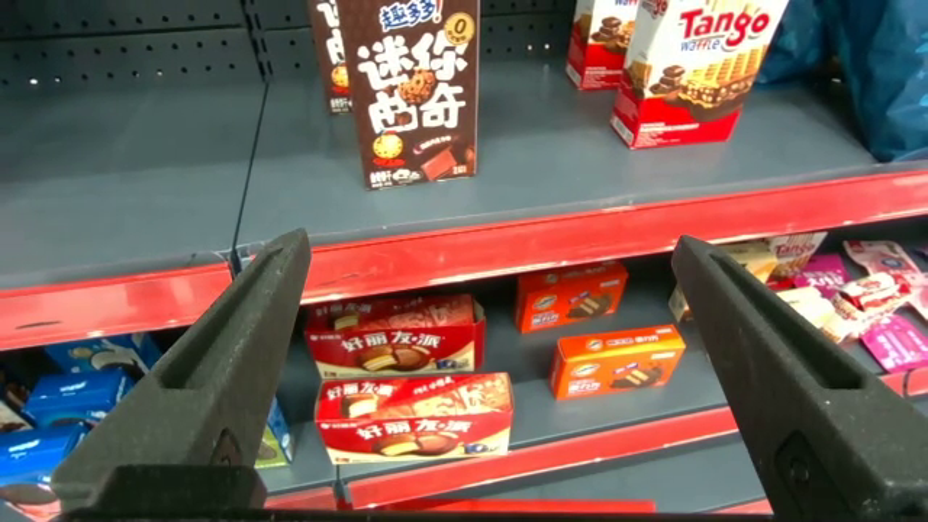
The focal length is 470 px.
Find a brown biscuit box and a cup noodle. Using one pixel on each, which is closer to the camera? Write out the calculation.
Brown biscuit box: at (411, 36), depth ≈ 31.5 cm
Cup noodle: at (701, 41), depth ≈ 38.1 cm
Depths: 31.5 < 38.1
Answer: brown biscuit box
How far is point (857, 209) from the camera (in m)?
0.419
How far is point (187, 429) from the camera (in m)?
0.069
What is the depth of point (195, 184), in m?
0.383
